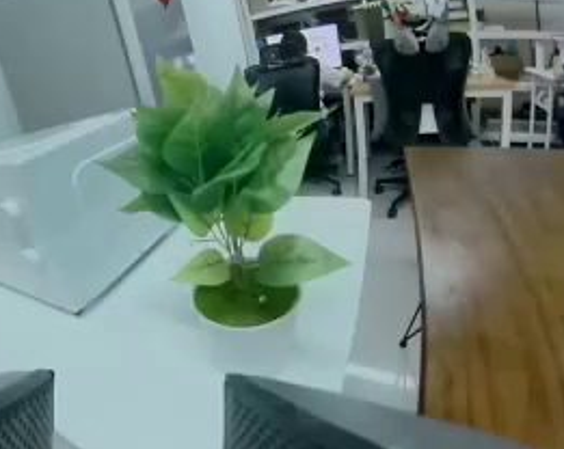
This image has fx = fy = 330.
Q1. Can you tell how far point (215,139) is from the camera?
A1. ~9.0 in

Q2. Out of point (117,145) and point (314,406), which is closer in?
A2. Point (314,406)

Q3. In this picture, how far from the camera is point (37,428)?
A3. ~3.0 in

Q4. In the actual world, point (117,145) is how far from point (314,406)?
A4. ~18.8 in

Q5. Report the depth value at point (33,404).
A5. ~2.9 in

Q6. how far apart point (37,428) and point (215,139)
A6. ~8.0 in

